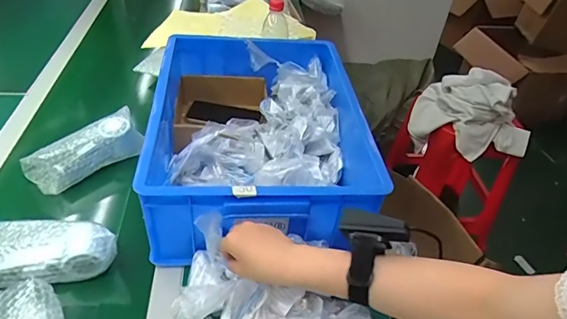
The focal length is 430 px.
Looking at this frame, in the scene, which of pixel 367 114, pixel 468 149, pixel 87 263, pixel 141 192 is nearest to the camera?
pixel 141 192

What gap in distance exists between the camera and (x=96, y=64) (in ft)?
4.766

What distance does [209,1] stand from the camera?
1.313 meters

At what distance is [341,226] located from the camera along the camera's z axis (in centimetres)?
45.2

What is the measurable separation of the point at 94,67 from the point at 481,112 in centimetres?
125.0

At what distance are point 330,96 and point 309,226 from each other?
299 millimetres

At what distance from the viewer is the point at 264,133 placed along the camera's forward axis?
0.793 m

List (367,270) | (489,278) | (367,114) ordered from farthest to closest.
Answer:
(367,114) → (367,270) → (489,278)

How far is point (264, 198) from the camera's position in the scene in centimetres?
56.6

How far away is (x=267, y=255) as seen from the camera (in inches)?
18.52

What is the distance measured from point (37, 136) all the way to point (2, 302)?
86.8 cm

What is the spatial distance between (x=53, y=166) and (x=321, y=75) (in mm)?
524

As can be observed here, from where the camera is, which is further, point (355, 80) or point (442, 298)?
point (355, 80)

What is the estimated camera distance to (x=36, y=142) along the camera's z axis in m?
1.267

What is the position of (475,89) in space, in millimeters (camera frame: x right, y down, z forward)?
(597, -219, 1341)

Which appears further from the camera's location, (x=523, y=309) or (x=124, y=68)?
(x=124, y=68)

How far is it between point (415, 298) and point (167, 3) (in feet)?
5.451

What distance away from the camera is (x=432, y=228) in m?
1.363

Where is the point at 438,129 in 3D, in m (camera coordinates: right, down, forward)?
(0.488, -0.094, 1.360)

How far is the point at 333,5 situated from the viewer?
65.61 inches

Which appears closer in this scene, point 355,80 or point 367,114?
point 367,114

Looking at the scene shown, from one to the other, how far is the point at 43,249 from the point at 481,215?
4.765ft

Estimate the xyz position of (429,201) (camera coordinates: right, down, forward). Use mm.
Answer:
(446, 129, 1315)
